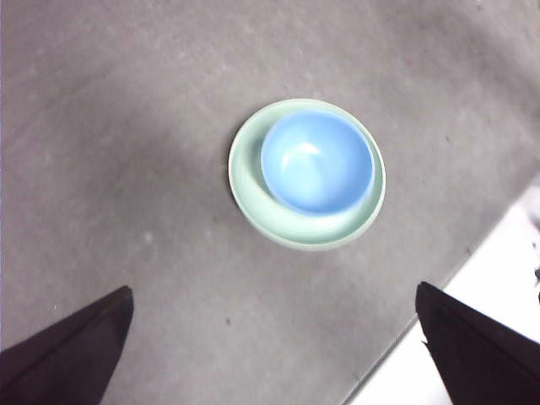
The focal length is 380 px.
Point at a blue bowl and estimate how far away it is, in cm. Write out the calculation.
Location: (317, 166)
Endpoints: (317, 110), (317, 214)
Span in pixels = 214 - 110 = 104 px
Physical span ≈ 12.9 cm
Depth = focal length × physical span / span in pixels = 380 × 12.9 / 104 = 47.1 cm
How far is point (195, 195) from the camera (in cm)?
47.6
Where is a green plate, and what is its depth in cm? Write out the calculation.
Location: (295, 229)
Endpoints: (229, 174), (385, 174)
Span in pixels = 385 - 229 = 156 px
Physical span ≈ 20.7 cm
Depth = focal length × physical span / span in pixels = 380 × 20.7 / 156 = 50.4 cm
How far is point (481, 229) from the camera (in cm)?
51.4
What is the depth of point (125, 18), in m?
0.537
